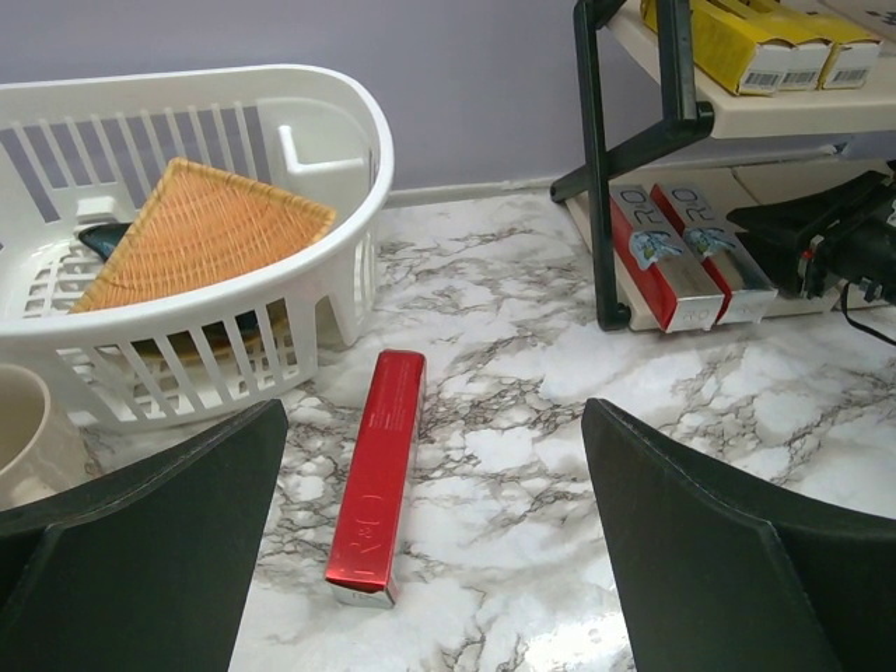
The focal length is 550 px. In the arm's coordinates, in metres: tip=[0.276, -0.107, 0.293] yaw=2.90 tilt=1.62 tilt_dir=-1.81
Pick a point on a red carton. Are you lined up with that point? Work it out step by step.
Red carton: pixel (359, 574)
Spot straight below the gripper: (421, 661)
Offset right in the picture ~ -0.040 m
Offset up in the picture ~ 0.038 m
Picture right, in the arm's axes = (cos(yaw), sin(yaw)) = (cos(2.90), sin(2.90)) = (-0.971, 0.239)
Picture up, in the arm's axes = (-sin(yaw), cos(yaw)) = (-0.239, -0.971)
Move = offset right * picture right + offset up * picture up = -0.040 * (-0.971, 0.239) + 0.038 * (-0.239, -0.971) = (0.030, -0.046) m
Goal = tip + move = (0.276, -0.107) + (0.030, -0.046) = (0.306, -0.153) m
Distance to move = sqrt(0.030**2 + (-0.046)**2) = 0.055 m
Lined up (within 0.02 m)? 0.055 >= 0.02, so no
